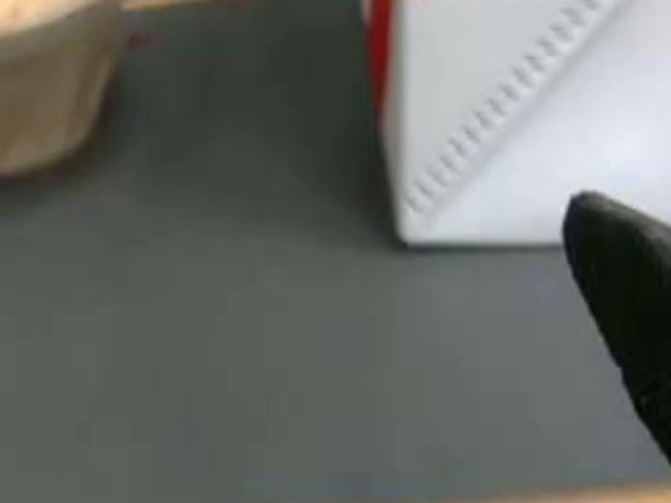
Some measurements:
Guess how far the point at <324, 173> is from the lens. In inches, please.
12.6 inches
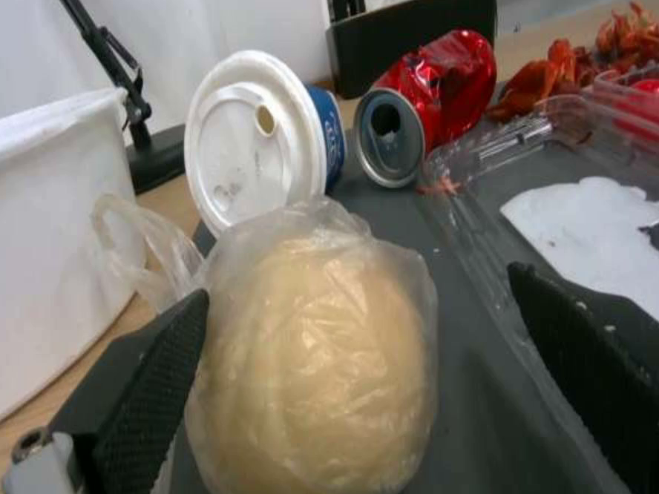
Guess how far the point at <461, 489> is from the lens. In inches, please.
4.1 inches
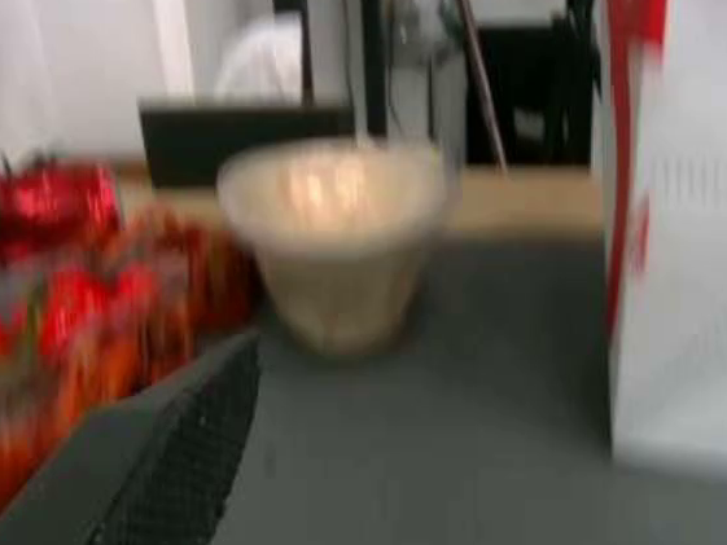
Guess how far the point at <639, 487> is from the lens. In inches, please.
9.7 inches
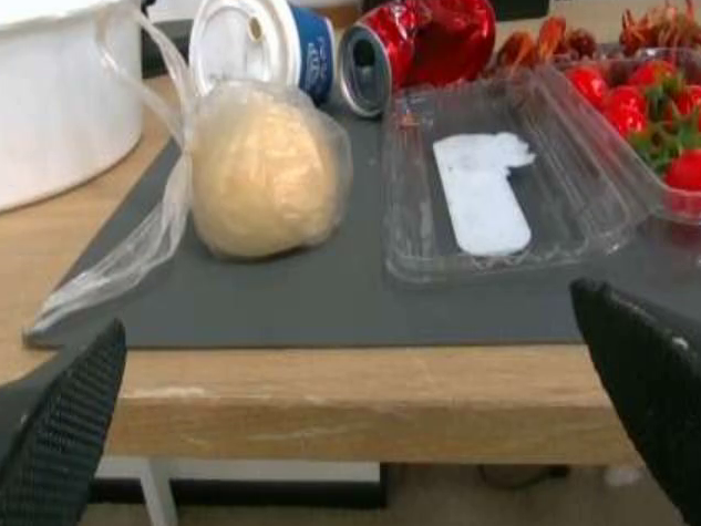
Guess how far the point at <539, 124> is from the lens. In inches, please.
13.8 inches
